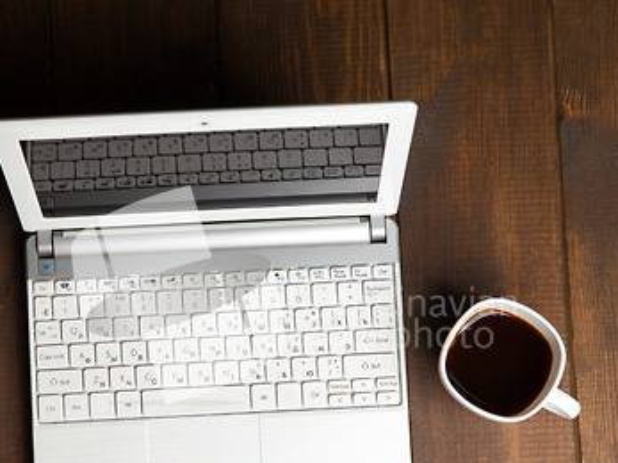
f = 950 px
Input: camera to pixel x=173, y=73 longer than camera to the laptop lid? Return a boolean.
Output: True
Input: Camera distance of the white ceramic cup? Measure in centimeters. Round it.
Output: 62 cm
Input: Depth estimate for the laptop keyboard at pixel x=214, y=342, please. Measure in centimeters. Round it.
Output: 64 cm
Input: The spacebar key at pixel x=196, y=401 is how far from the camera? Measure in centimeters. Round it.
Output: 64 cm
